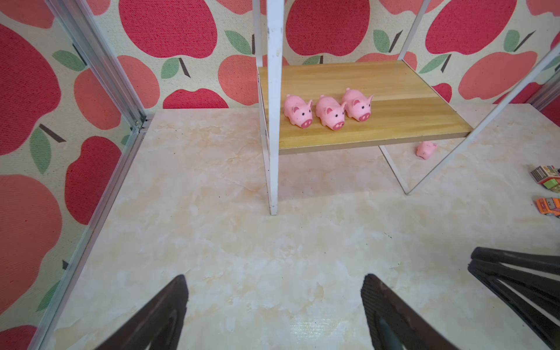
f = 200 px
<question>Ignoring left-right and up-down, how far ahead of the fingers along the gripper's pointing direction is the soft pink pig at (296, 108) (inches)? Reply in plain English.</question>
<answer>For the fingertips to be even with the soft pink pig at (296, 108), the arm must advance 7.8 inches.</answer>
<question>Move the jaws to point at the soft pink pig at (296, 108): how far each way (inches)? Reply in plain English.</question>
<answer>Lining up the fingers on the soft pink pig at (296, 108) means moving them 1.2 inches right and 1.6 inches up.</answer>
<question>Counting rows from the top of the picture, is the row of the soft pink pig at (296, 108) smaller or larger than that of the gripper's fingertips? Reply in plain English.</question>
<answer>The row number is smaller for the soft pink pig at (296, 108).</answer>
